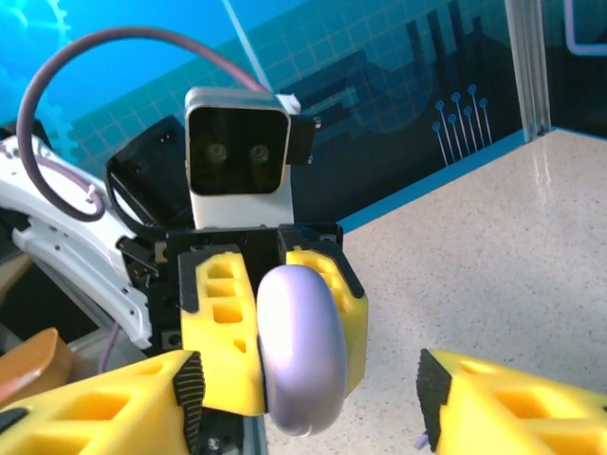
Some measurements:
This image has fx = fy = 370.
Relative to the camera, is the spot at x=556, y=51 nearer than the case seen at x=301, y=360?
no

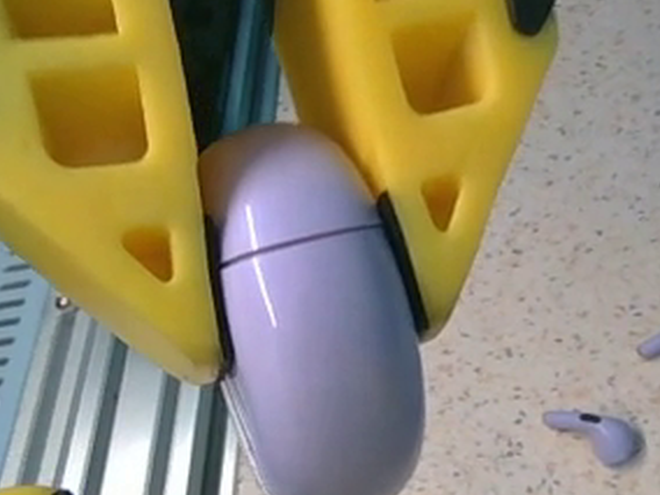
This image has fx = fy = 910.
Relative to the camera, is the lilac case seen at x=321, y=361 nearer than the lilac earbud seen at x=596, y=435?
yes

